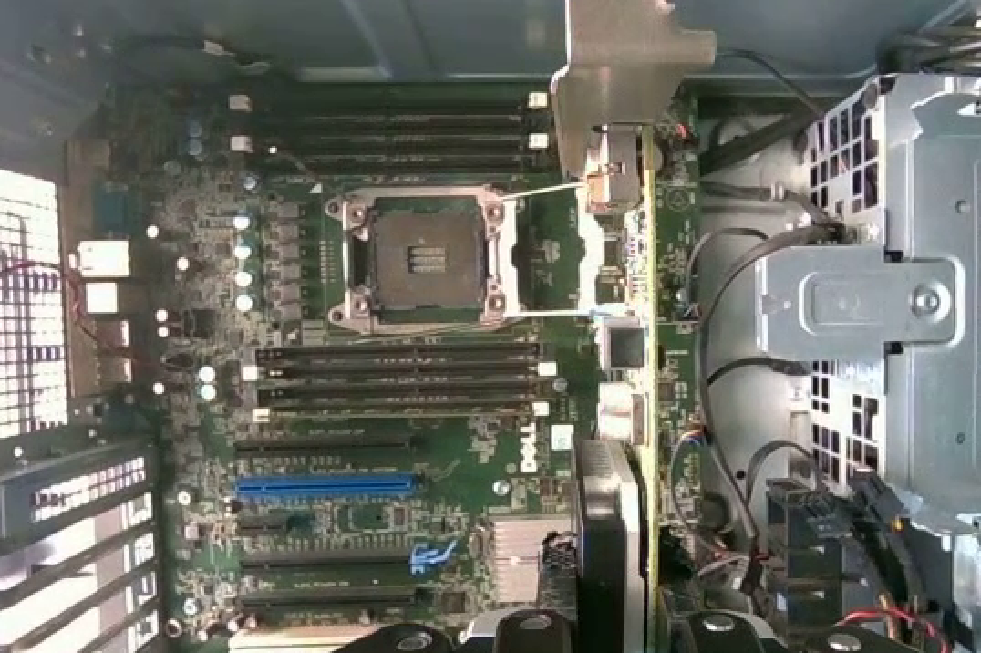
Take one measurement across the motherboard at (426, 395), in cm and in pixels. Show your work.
Actual size ≈ 28.2 cm
Edges: (151, 400), (692, 391)
Size in the image = √((692 - 151)² + (400 - 391)²) = 541 px
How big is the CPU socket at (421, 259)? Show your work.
Actual size ≈ 8.5 cm
Edges: (343, 262), (509, 256)
Size in the image = √((509 - 343)² + (262 - 256)²) = 166 px
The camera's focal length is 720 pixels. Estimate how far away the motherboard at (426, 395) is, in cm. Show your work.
Distance = focal length × actual size / size in the image = 720 × 28.2 / 541 = 37.5 cm
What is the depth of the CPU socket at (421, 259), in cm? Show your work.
Distance = focal length × actual size / size in the image = 720 × 8.5 / 166 = 36.9 cm
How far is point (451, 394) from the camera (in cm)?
37.4
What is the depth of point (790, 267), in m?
0.302
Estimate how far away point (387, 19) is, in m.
0.295
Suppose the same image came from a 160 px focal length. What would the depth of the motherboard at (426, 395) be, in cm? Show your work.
Distance = focal length × actual size / size in the image = 160 × 28.2 / 541 = 8.3 cm
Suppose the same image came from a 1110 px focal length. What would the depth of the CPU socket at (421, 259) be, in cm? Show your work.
Distance = focal length × actual size / size in the image = 1110 × 8.5 / 166 = 56.8 cm
